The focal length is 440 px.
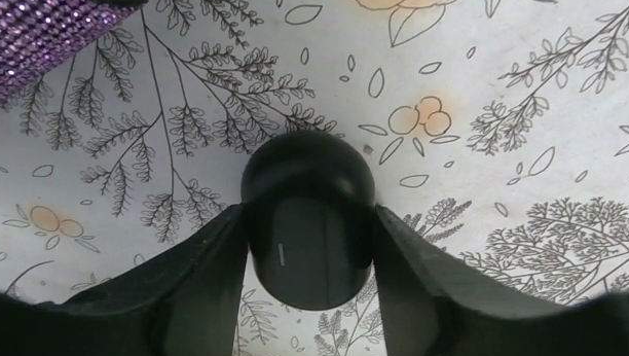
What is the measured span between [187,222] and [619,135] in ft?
0.464

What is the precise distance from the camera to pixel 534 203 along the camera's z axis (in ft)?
0.470

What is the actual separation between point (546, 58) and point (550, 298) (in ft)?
0.332

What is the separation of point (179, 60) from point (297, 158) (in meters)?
0.043

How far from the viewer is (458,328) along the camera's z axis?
0.200 feet

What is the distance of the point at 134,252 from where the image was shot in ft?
0.570

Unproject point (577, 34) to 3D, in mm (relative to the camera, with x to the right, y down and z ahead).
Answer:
(67, -36, 109)

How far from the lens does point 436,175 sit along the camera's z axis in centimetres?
14.0

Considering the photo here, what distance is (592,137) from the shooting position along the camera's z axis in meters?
0.127

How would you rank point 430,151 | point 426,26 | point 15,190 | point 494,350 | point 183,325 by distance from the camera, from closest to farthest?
point 494,350
point 183,325
point 426,26
point 430,151
point 15,190

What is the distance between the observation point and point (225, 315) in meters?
0.112

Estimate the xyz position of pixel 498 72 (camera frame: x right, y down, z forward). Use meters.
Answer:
(0.050, -0.028, 0.117)

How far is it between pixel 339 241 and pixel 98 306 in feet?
0.252

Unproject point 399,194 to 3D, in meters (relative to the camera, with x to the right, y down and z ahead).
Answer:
(0.028, 0.005, 0.145)

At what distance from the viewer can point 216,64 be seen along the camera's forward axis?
0.122 meters

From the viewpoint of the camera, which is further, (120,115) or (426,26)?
(120,115)

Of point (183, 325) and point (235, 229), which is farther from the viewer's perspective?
point (235, 229)

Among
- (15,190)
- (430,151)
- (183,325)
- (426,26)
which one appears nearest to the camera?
(183,325)

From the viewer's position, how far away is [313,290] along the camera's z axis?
14.3 centimetres

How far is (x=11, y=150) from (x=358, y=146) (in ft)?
0.380

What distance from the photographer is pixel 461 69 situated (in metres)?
0.118

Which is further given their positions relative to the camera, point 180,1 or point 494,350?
point 180,1

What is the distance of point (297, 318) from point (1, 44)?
0.484 ft
